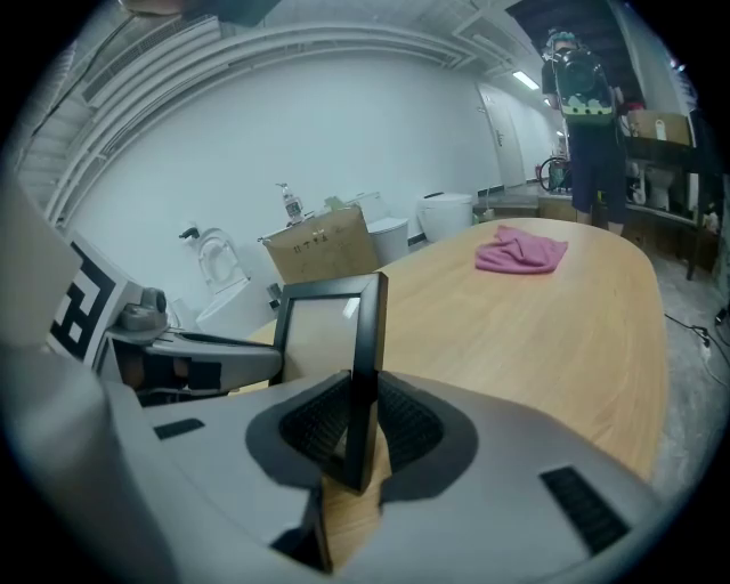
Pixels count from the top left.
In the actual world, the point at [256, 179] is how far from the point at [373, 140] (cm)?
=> 115.9 cm
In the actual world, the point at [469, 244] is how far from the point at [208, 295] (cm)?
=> 174.5 cm
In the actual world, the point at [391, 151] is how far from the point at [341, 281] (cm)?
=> 196.8 cm
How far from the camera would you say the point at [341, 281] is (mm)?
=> 123 mm
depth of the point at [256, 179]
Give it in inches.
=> 47.0 in
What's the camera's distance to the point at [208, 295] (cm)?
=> 114.5 cm
